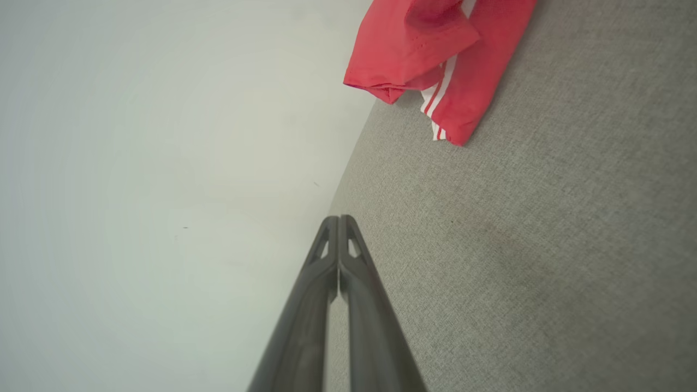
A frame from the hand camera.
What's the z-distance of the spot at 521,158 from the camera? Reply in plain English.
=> The spot at 521,158 lies at roughly 0.151m from the camera.
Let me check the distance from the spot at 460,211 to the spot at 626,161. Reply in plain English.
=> The real-world distance between the spot at 460,211 and the spot at 626,161 is approximately 0.084m.
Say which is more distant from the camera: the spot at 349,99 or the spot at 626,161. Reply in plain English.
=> Out of the spot at 349,99 and the spot at 626,161, the one further from the camera is the spot at 349,99.
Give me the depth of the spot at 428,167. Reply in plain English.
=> The estimated depth of the spot at 428,167 from the camera is 0.226m.
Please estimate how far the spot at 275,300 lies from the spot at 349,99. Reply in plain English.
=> distance from the spot at 275,300 to the spot at 349,99 is roughly 0.525m
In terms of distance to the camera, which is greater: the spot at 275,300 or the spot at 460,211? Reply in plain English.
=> Comparing how far the spot at 275,300 and the spot at 460,211 are from the camera, the farther is the spot at 275,300.
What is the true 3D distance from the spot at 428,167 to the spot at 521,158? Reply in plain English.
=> In the real scene, the spot at 428,167 and the spot at 521,158 are separated by 0.081m, point to point.
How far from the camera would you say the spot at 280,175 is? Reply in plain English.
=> The spot at 280,175 appears at a camera distance of 0.583m.
